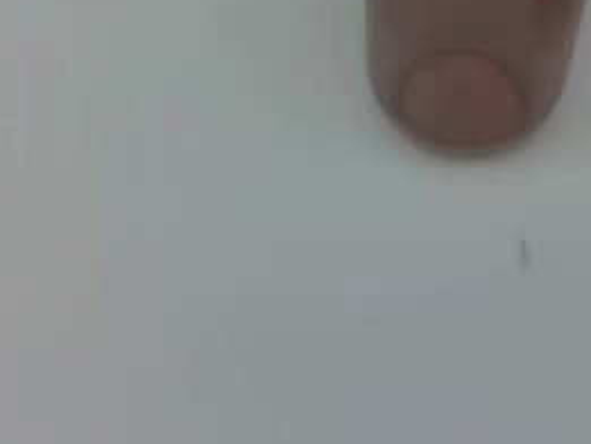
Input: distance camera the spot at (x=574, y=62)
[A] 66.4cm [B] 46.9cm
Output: [B] 46.9cm
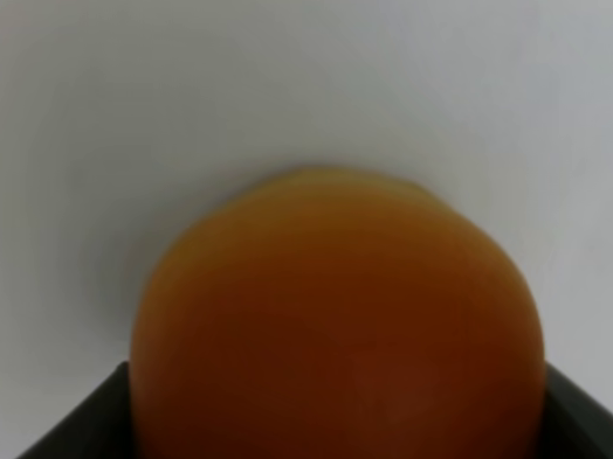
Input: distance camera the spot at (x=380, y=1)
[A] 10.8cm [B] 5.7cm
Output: [A] 10.8cm
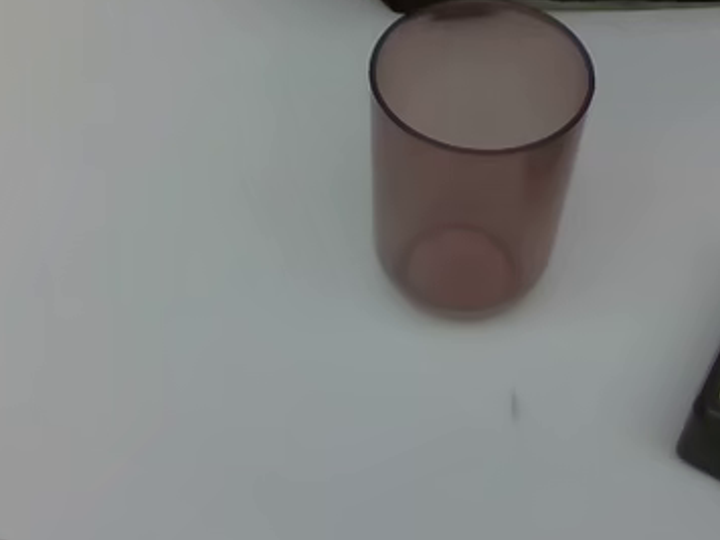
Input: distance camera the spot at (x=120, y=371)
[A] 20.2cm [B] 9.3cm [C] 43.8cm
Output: [C] 43.8cm
